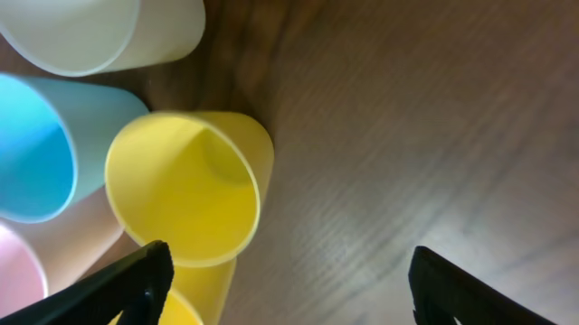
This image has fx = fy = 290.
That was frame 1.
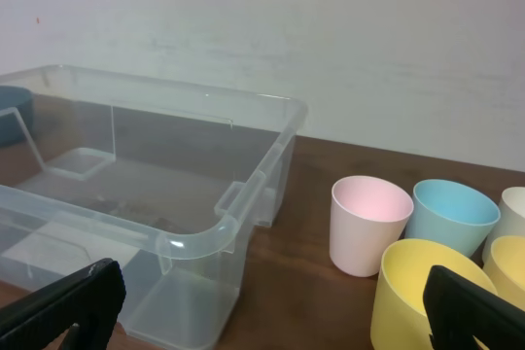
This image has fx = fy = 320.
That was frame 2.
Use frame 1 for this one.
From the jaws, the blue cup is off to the left as seen in the photo.
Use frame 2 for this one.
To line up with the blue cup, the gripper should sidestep right.
